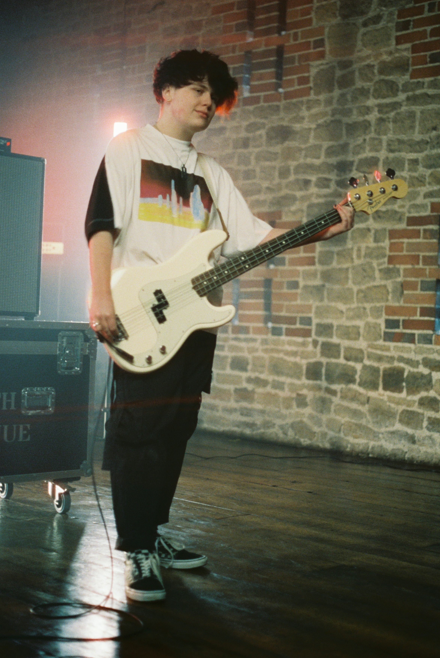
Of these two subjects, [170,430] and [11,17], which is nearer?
[170,430]

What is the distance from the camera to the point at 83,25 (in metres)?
7.02

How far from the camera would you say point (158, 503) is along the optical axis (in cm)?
215

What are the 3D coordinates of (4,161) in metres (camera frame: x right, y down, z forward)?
(-0.87, -0.67, 3.04)

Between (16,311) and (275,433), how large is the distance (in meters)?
2.73

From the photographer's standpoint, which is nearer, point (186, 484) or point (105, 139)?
point (186, 484)

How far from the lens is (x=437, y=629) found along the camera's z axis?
6.28ft

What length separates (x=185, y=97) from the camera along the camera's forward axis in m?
2.22

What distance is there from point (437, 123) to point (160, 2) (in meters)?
2.88

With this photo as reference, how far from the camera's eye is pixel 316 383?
520 centimetres

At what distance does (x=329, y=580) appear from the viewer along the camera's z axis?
90.5 inches

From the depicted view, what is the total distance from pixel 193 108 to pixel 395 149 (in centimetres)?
297

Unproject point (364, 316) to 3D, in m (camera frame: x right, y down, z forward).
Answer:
(0.96, -0.09, 4.99)

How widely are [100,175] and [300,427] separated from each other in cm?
343

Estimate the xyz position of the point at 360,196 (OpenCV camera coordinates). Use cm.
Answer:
(46, -43, 246)

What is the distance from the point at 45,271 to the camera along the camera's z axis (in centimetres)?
559

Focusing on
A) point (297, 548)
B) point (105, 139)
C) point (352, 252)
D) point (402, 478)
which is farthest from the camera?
point (105, 139)

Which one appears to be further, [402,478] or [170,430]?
[402,478]

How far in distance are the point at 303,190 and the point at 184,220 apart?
3266mm

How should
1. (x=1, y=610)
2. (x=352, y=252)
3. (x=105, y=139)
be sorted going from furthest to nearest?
(x=105, y=139), (x=352, y=252), (x=1, y=610)

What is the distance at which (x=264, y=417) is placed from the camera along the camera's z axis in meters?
5.46

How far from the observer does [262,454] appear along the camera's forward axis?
485 centimetres

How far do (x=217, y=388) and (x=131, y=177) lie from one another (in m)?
3.77
